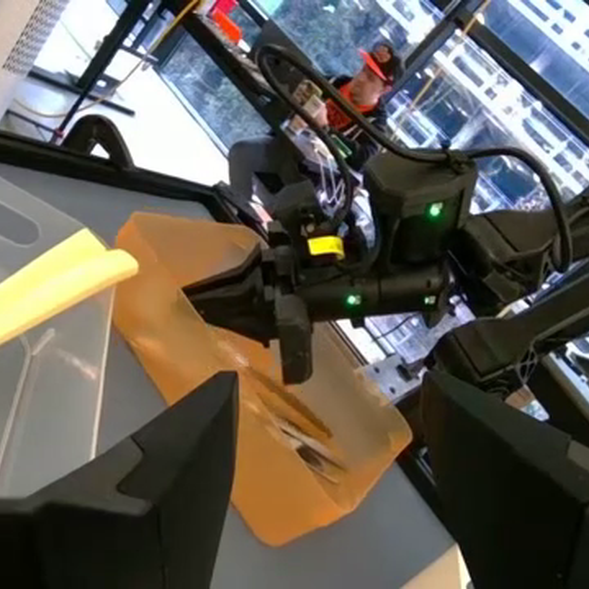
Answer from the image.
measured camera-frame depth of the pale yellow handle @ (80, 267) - 25.5 cm
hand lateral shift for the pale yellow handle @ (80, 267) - 10.7 cm to the left
